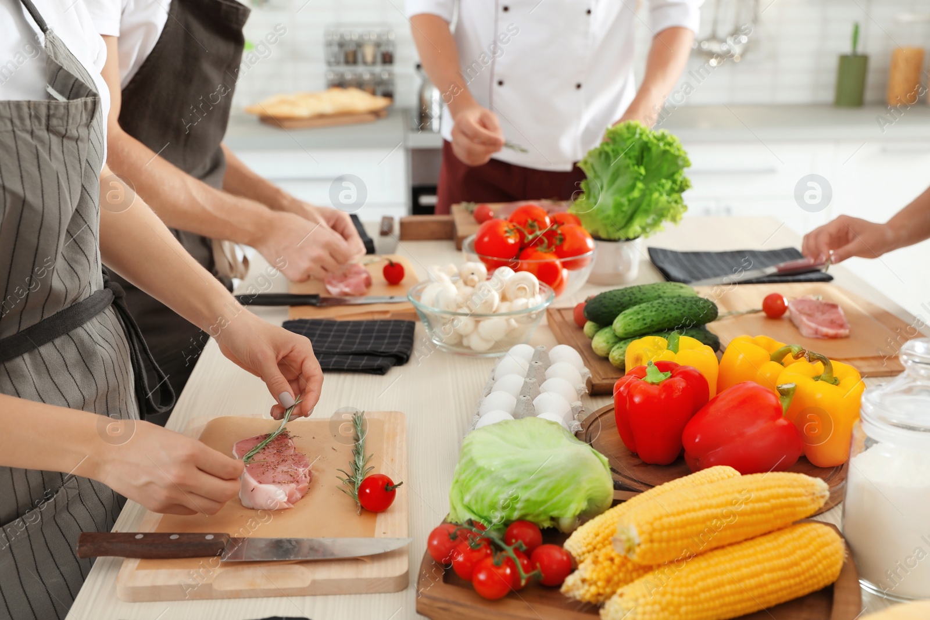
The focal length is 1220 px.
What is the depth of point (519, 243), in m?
1.793
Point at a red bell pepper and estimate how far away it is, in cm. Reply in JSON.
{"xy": [744, 430], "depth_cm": 118.2}
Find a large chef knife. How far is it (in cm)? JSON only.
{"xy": [225, 545], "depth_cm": 110.5}
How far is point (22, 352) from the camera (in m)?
1.206
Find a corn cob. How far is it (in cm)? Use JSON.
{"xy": [717, 514], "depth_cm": 102.7}
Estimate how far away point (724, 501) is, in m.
1.032
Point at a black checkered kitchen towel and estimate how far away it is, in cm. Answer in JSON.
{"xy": [729, 266], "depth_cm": 191.2}
